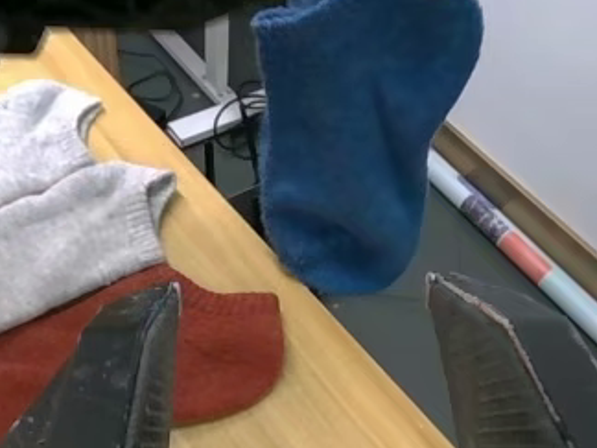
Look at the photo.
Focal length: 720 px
Pixel (446,314) appears at a camera distance of 3.9 inches.
Pixel (249,227) appears at a camera distance of 16.9 inches.
Pixel (444,28) appears at a camera distance of 13.8 inches.
Pixel (198,297) appears at a camera distance of 14.9 inches.
Pixel (203,369) appears at a camera distance of 13.9 inches.
Pixel (303,242) appears at a camera distance of 16.7 inches.
